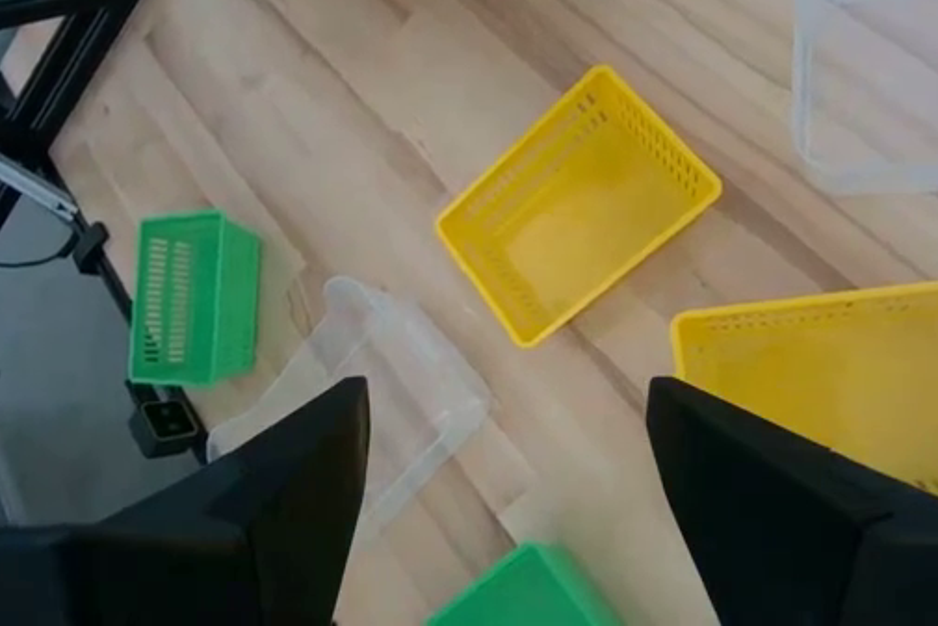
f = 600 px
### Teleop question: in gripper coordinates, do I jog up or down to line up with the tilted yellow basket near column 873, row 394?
down

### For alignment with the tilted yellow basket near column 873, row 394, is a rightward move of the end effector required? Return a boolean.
True

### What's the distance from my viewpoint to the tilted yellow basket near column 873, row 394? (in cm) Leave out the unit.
33.7

